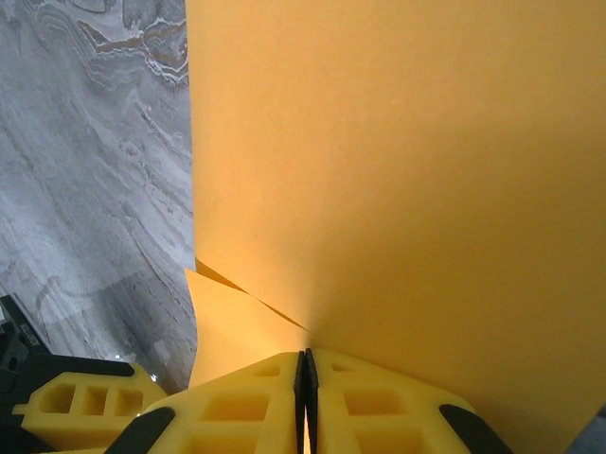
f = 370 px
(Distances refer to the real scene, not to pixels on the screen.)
Measured point to point, point <240, 316> and point <384, 306> are 5 centimeters apart.
From the camera's viewpoint, the farther of point <384, 306> and point <254, 286> is point <254, 286>.
The z-distance from the camera to point <160, 421> is 6 centimeters.
The vector from point <254, 286> to point <35, 39> has a length of 15 centimeters.
The camera sees point <240, 316> at a depth of 11 centimeters.
The scene depth at point <354, 223> is 7 centimeters.
From the lens, point <35, 39> is about 16 centimeters away.
